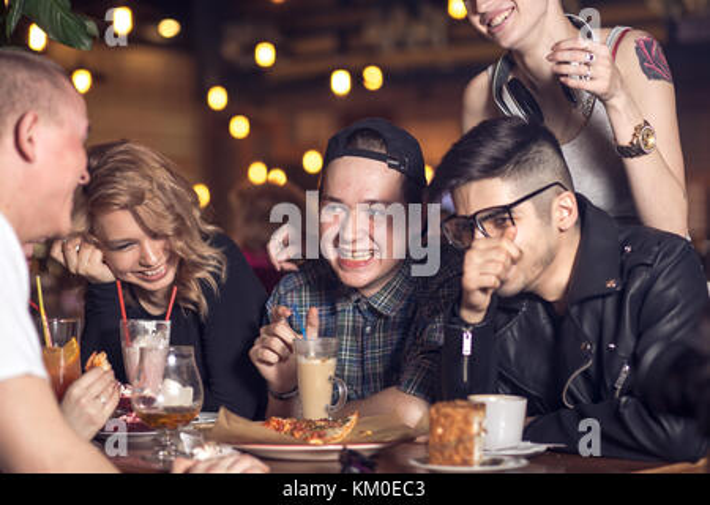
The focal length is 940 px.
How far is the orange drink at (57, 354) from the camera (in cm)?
209.6
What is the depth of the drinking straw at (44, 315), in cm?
212.1
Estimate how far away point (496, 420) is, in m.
1.72
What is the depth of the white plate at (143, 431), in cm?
210.9
